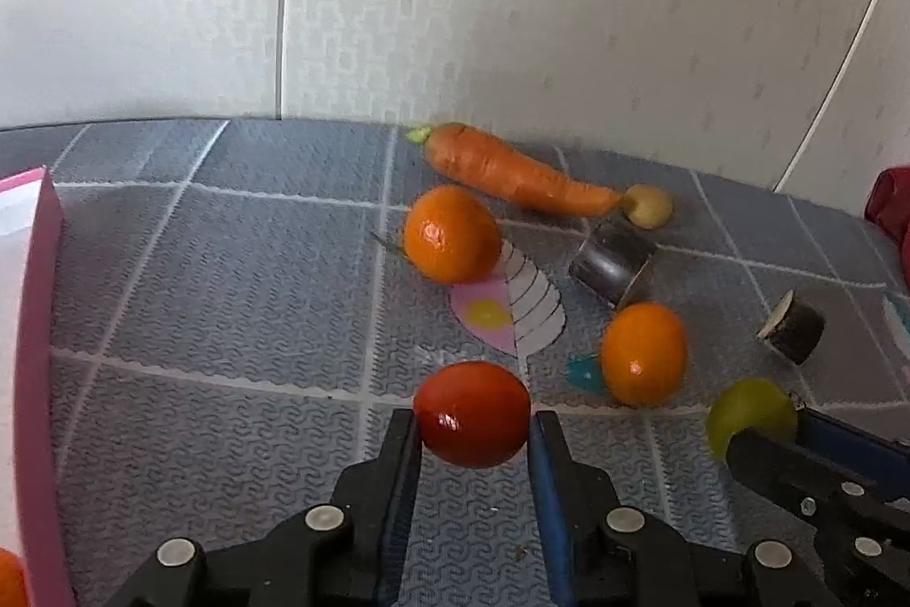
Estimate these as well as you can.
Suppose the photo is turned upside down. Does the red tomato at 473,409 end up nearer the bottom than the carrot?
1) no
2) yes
1
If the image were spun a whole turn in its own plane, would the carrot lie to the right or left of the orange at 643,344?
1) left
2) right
1
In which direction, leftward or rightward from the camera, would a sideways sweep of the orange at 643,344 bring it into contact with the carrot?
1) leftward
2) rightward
1
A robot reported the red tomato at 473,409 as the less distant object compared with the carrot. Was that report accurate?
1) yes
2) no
1
